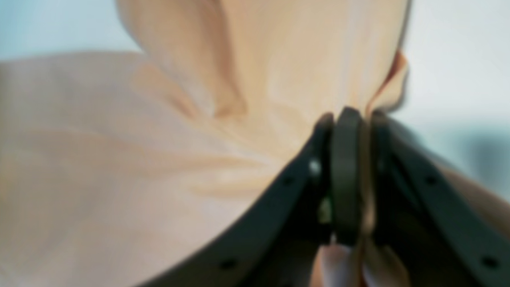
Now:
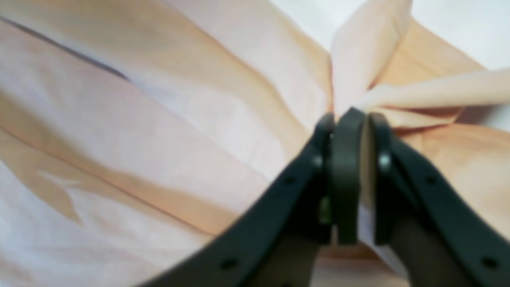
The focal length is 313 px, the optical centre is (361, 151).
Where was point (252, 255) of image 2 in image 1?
on the gripper
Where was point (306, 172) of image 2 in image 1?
on the gripper
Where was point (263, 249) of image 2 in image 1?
on the gripper
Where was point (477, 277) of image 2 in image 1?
on the gripper
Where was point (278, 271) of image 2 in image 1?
on the gripper
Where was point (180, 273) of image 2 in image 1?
on the gripper
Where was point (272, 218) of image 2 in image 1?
on the gripper
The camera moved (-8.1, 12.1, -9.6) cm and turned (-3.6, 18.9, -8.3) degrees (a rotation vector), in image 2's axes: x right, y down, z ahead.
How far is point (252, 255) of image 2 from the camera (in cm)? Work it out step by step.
In image 1: it moves with the camera, so can't triangulate
Estimated depth ≈ 6.0 cm
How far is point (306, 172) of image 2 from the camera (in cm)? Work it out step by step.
In image 1: it moves with the camera, so can't triangulate
Estimated depth ≈ 8.7 cm
